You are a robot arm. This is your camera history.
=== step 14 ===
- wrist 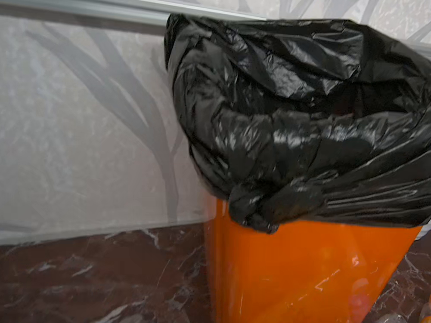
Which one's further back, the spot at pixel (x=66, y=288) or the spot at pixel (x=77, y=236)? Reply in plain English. Between the spot at pixel (x=66, y=288) and the spot at pixel (x=77, y=236), the greater distance from the camera belongs to the spot at pixel (x=77, y=236).
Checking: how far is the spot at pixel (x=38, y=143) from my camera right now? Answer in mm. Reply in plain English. The spot at pixel (x=38, y=143) lies at roughly 578mm from the camera.
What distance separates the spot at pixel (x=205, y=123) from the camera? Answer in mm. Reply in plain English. The estimated depth of the spot at pixel (x=205, y=123) from the camera is 200mm.
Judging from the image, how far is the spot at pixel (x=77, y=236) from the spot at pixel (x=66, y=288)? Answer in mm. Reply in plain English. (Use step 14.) Taking depth into account, the spot at pixel (x=77, y=236) and the spot at pixel (x=66, y=288) are 113mm apart.
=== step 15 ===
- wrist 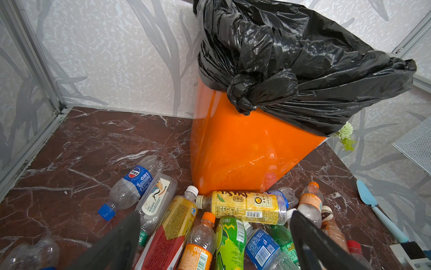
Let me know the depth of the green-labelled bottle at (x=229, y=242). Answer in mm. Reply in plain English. The green-labelled bottle at (x=229, y=242) lies at roughly 304mm from the camera.
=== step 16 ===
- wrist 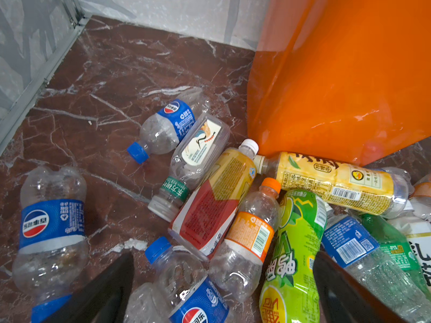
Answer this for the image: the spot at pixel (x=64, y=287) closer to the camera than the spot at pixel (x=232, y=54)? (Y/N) Y
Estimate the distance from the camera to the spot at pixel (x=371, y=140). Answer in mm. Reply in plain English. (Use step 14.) The range from the camera to the spot at pixel (x=371, y=140) is 188mm.
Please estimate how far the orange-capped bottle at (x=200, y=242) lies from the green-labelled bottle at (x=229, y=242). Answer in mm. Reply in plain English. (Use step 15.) The orange-capped bottle at (x=200, y=242) and the green-labelled bottle at (x=229, y=242) sit about 59mm from each other.
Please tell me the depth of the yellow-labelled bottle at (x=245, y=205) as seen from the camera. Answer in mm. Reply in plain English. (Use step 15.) The range from the camera to the yellow-labelled bottle at (x=245, y=205) is 351mm.
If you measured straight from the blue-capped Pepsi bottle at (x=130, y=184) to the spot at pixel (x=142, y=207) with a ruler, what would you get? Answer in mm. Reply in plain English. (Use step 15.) Going straight from the blue-capped Pepsi bottle at (x=130, y=184) to the spot at pixel (x=142, y=207) covers 57mm.
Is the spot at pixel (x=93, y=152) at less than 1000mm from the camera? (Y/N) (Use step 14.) Y
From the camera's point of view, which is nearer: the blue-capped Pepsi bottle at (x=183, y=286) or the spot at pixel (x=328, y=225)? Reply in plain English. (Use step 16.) Of the blue-capped Pepsi bottle at (x=183, y=286) and the spot at pixel (x=328, y=225), the shallower in depth is the blue-capped Pepsi bottle at (x=183, y=286).
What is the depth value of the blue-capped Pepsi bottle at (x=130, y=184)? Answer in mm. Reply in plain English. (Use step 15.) Along the camera's viewing axis, the blue-capped Pepsi bottle at (x=130, y=184) is 337mm out.
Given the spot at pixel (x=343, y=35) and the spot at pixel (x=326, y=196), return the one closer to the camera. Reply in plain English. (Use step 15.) For the spot at pixel (x=343, y=35) versus the spot at pixel (x=326, y=196), closer to the camera is the spot at pixel (x=343, y=35).
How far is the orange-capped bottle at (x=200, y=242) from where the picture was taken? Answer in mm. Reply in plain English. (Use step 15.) The range from the camera to the orange-capped bottle at (x=200, y=242) is 296mm.
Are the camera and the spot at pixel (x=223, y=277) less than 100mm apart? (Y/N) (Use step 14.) N
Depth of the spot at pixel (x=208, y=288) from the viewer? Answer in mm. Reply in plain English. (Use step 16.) The z-distance from the camera to the spot at pixel (x=208, y=288) is 207mm.
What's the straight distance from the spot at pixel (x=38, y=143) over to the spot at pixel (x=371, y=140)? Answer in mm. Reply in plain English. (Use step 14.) The 3D distance between the spot at pixel (x=38, y=143) and the spot at pixel (x=371, y=140) comes to 551mm.
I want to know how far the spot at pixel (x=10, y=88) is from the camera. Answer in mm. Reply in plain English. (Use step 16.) The spot at pixel (x=10, y=88) has a depth from the camera of 367mm.
